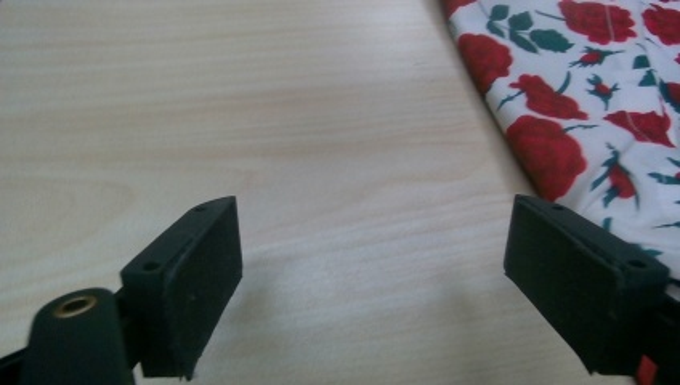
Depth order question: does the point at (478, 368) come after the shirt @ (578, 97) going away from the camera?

Nope.

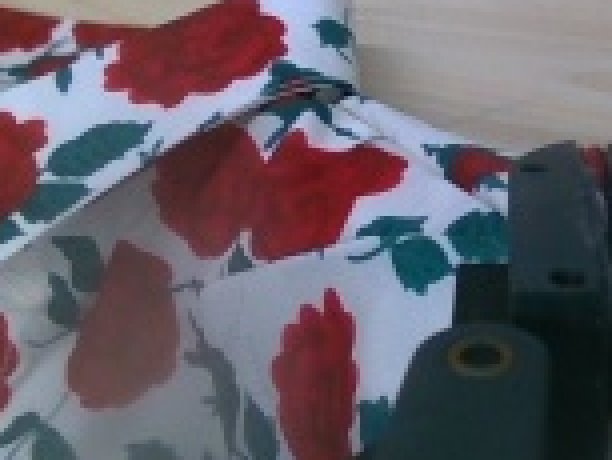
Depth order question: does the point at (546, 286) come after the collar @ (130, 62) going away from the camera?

Nope.

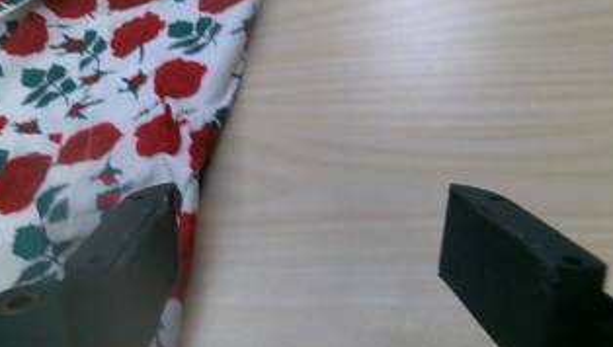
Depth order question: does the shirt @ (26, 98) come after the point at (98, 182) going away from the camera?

Yep.

